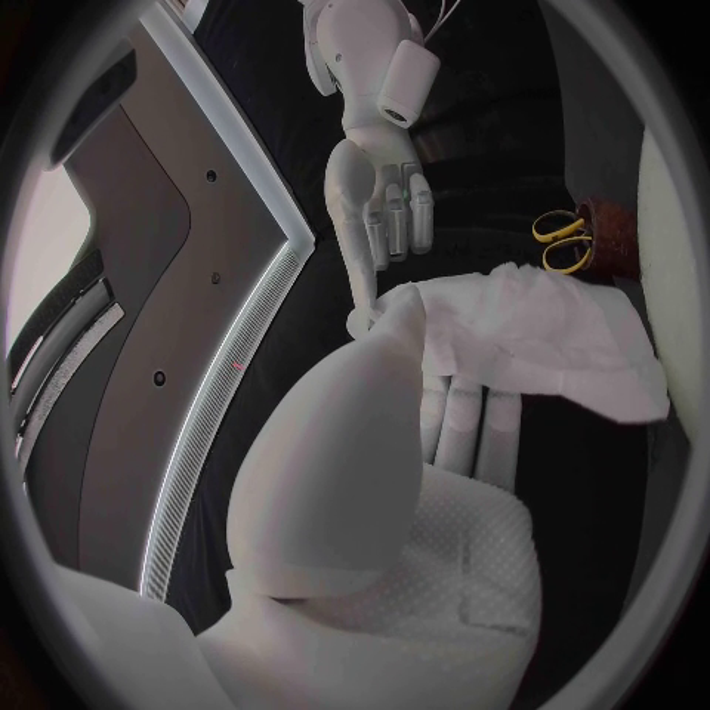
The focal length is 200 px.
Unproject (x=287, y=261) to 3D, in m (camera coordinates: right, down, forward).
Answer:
(-0.498, -0.548, 1.330)

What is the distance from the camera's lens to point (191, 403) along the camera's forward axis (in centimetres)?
98.1

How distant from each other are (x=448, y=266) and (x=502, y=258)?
23.2 cm

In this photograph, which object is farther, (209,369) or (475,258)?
(209,369)

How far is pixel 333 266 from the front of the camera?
119.4 cm

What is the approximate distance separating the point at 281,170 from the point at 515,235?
4.823ft

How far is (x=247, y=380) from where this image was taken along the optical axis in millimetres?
1146

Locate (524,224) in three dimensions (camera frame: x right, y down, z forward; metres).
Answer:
(0.776, -0.494, 0.663)

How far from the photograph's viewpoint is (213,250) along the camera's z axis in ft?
3.216

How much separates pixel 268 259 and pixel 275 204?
12.76 inches

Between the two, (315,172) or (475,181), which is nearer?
(475,181)

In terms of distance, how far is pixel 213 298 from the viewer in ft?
3.376

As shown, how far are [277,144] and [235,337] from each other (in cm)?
107.2

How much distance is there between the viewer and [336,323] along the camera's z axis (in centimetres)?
95.4

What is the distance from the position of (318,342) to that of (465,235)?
2.661 ft

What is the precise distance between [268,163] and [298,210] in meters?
0.361

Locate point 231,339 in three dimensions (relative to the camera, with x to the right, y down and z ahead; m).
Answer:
(-0.790, -0.087, 1.120)

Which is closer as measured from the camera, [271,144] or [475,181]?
[475,181]

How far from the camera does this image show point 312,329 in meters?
1.027

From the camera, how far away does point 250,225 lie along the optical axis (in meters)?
1.112

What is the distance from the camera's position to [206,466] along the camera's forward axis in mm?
998
